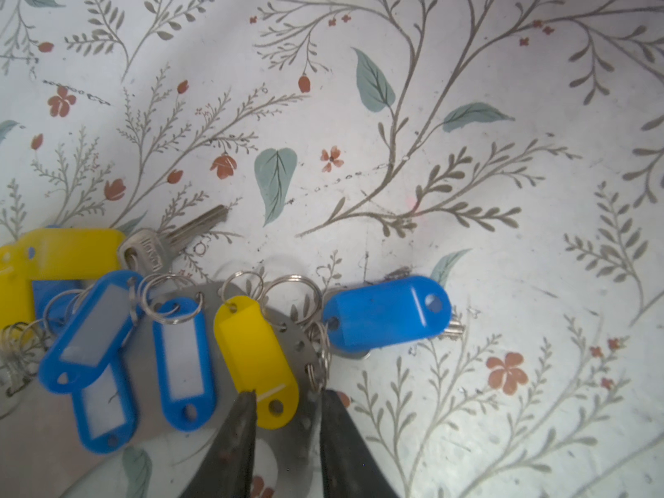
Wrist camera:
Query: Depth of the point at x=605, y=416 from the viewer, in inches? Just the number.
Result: 4.5
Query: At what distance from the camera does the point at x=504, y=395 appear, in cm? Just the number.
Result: 11.3
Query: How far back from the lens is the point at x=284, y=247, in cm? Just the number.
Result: 11.9
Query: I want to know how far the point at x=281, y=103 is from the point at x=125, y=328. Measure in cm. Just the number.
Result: 11.7
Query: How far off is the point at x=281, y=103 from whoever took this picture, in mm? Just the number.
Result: 129
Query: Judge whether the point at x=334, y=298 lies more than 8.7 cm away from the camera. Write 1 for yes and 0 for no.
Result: 1
